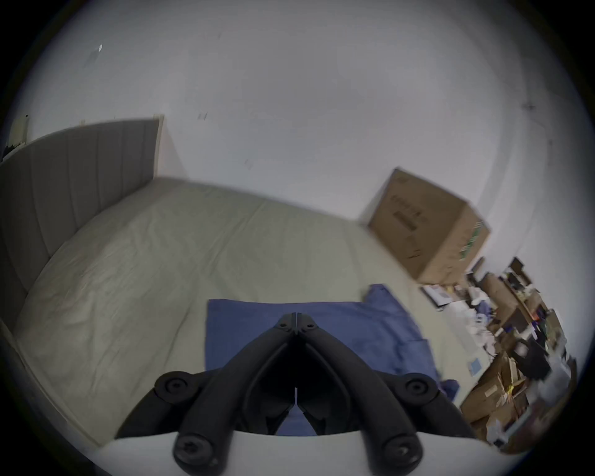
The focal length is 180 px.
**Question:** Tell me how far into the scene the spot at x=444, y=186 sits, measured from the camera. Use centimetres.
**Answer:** 112.3 cm

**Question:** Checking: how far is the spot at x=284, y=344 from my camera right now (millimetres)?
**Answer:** 77 mm

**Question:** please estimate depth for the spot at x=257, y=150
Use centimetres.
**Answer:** 88.0 cm

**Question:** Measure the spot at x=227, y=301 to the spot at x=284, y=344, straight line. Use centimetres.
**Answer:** 34.3 cm

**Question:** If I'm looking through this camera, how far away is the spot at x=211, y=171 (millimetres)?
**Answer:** 896 mm

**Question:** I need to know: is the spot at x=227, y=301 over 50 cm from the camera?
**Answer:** No

